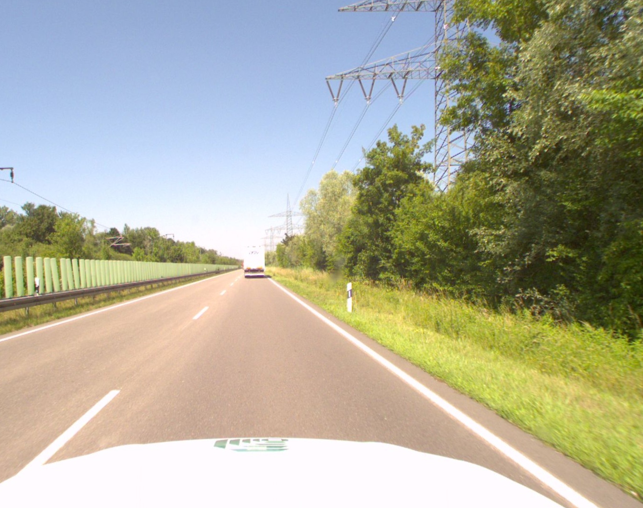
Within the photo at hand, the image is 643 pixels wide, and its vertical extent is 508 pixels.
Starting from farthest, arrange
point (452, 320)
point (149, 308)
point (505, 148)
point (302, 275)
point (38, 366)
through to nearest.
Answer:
1. point (302, 275)
2. point (149, 308)
3. point (505, 148)
4. point (452, 320)
5. point (38, 366)

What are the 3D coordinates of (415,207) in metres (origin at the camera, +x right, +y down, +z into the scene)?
(4.35, -2.23, 23.66)

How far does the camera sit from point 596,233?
39.4ft

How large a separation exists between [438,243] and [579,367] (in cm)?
1144

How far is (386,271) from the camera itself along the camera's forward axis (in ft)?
88.8

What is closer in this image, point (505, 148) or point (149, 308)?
point (505, 148)

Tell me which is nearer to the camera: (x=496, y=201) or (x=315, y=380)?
(x=315, y=380)

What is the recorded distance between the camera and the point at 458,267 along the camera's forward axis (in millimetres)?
17274

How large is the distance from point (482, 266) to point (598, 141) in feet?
26.8

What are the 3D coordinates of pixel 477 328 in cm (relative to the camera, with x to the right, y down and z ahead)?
(292, 143, 951)

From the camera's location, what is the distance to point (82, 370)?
6.39m

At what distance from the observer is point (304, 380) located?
6.12 m

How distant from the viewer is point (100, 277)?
65.1ft

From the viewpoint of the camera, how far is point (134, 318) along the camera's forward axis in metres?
13.4

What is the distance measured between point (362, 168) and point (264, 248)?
103 ft

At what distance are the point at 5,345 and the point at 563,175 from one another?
12.6m

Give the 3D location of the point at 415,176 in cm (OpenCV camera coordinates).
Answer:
(573, -491, 3105)

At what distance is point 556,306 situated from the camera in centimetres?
1147

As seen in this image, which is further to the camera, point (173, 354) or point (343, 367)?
point (173, 354)

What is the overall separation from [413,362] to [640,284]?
17.6 ft

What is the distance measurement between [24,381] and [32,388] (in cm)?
43

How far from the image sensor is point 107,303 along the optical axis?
60.5 feet

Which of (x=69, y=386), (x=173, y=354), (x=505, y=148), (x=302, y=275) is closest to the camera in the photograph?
(x=69, y=386)
